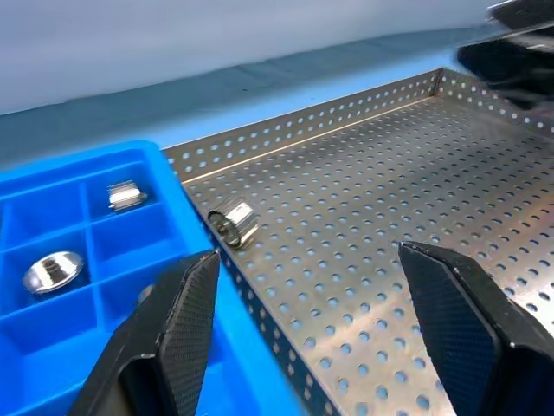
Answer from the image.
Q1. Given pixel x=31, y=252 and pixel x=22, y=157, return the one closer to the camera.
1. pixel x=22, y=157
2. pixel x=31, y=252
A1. 2

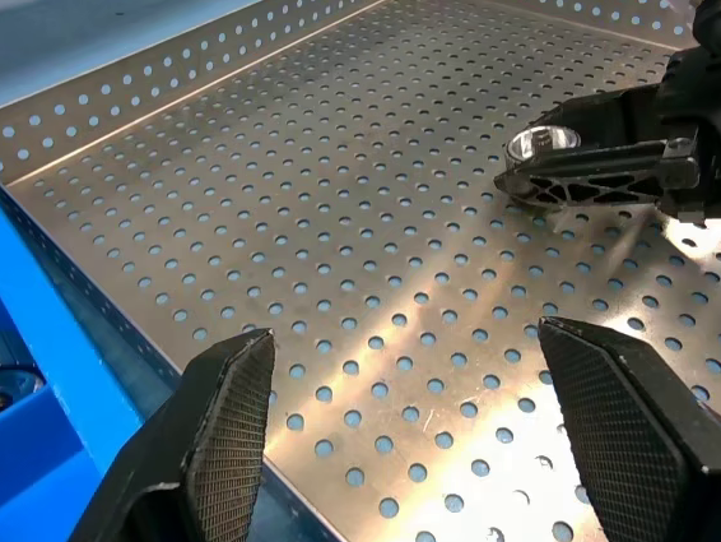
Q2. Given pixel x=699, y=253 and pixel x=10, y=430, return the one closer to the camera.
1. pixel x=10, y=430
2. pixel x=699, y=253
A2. 1

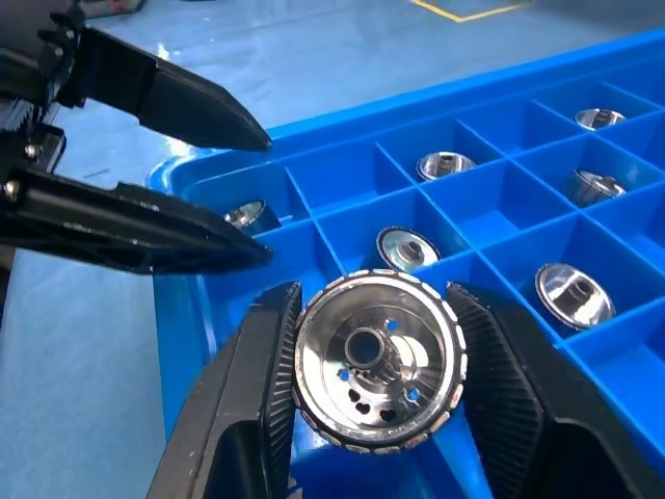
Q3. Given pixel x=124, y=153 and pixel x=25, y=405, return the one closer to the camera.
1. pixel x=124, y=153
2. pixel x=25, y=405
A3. 2

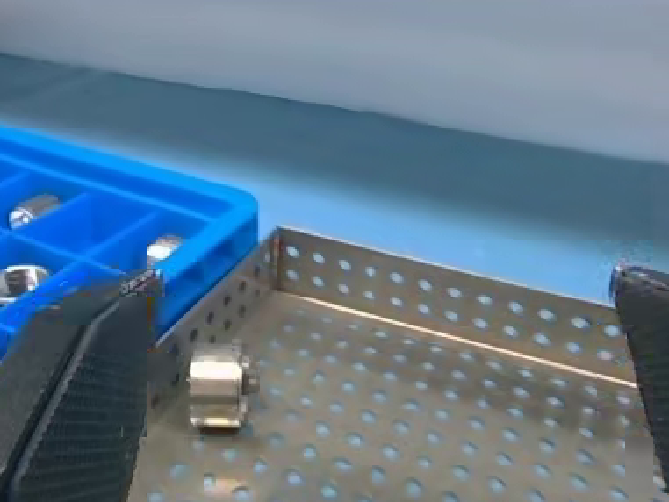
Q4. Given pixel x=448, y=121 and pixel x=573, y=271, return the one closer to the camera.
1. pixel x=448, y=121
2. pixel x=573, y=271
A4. 2

